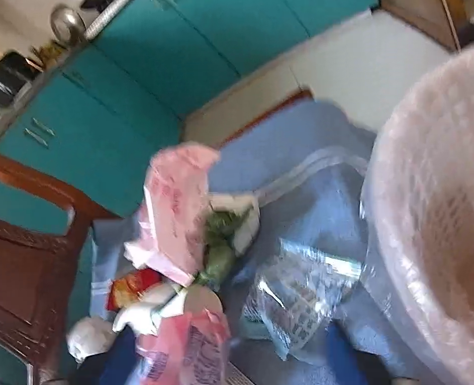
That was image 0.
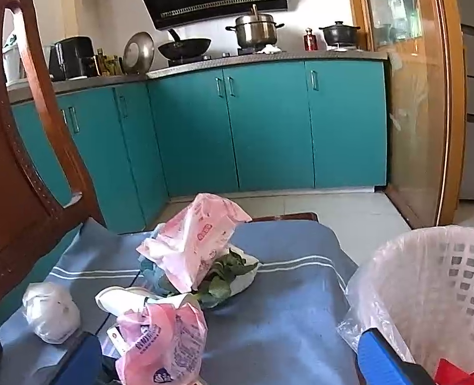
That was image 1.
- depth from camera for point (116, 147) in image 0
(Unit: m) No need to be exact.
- 1.18 meters.
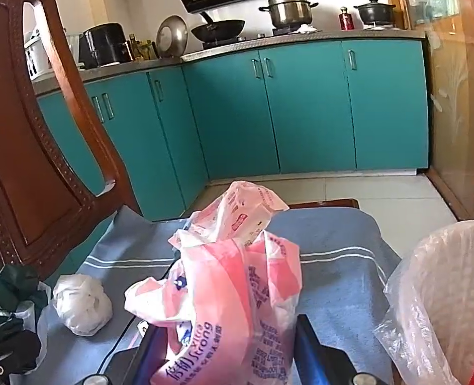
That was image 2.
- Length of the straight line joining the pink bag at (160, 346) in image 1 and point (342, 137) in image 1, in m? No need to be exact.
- 1.56 meters.
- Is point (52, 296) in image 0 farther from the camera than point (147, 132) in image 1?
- No.
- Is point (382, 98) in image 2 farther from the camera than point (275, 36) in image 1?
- No.
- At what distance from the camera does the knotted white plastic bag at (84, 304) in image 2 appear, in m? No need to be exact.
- 0.30 meters.
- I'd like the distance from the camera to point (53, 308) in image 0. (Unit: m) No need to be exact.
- 0.37 meters.
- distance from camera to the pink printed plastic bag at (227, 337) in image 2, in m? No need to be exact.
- 0.09 meters.
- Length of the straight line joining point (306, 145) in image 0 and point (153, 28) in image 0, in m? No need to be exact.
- 1.35 meters.
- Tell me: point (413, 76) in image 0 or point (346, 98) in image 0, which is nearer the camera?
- Point (413, 76) in image 0.
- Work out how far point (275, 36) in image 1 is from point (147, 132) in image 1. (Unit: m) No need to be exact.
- 0.93 meters.
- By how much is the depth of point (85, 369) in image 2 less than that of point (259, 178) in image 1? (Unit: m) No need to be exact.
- 1.46 meters.
